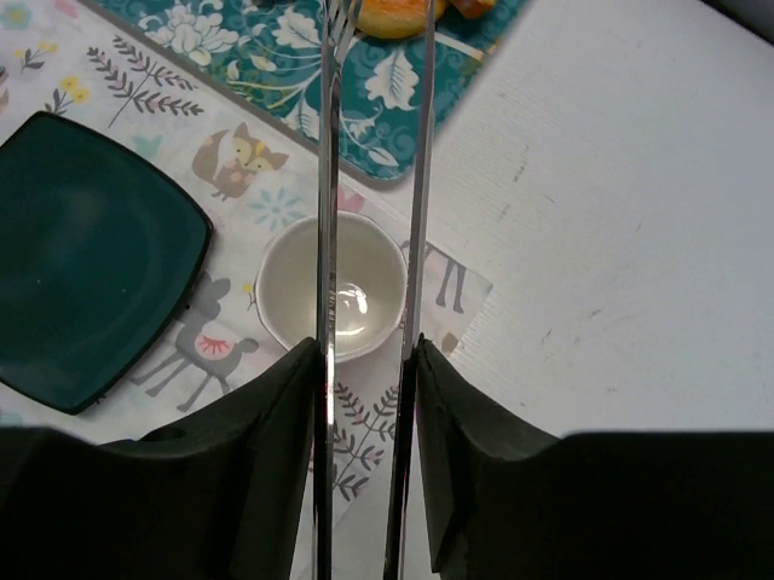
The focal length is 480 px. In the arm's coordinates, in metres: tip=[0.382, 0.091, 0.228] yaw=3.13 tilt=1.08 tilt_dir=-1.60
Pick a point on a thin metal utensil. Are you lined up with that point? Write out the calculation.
Thin metal utensil: pixel (417, 248)
Going straight down, the gripper lands at: (366, 371)
Offset right in the picture ≈ 0.037 m
Offset up in the picture ≈ 0.094 m
Picture right, in the arm's axes = (cos(yaw), sin(yaw)) = (cos(3.13), sin(3.13)) = (-1.000, 0.012)
Picture up, in the arm's axes = (-sin(yaw), cos(yaw)) = (-0.012, -1.000)
Move = offset right × picture right + offset up × picture up = 0.037 × (-1.000, 0.012) + 0.094 × (-0.012, -1.000) = (-0.038, -0.094) m
Goal = tip + move = (0.382, 0.091) + (-0.038, -0.094) = (0.344, -0.003) m
Length of the move = √((-0.038)² + (-0.094)²) = 0.101 m
Lined up (within 0.02 m)? 0.101 ≥ 0.02, so no
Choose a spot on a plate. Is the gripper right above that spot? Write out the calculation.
Plate: pixel (105, 241)
Going straight down, the gripper lands at: (366, 371)
Offset right in the picture ≈ -0.196 m
Offset up in the picture ≈ 0.092 m
Picture right, in the arm's axes = (cos(yaw), sin(yaw)) = (cos(3.13), sin(3.13)) = (-1.000, 0.012)
Picture up, in the arm's axes = (-sin(yaw), cos(yaw)) = (-0.012, -1.000)
Move = offset right × picture right + offset up × picture up = -0.196 × (-1.000, 0.012) + 0.092 × (-0.012, -1.000) = (0.195, -0.094) m
Goal = tip + move = (0.382, 0.091) + (0.195, -0.094) = (0.577, -0.003) m
Length of the move = √(0.195² + (-0.094)²) = 0.216 m
Lined up (within 0.02 m)? 0.216 ≥ 0.02, so no
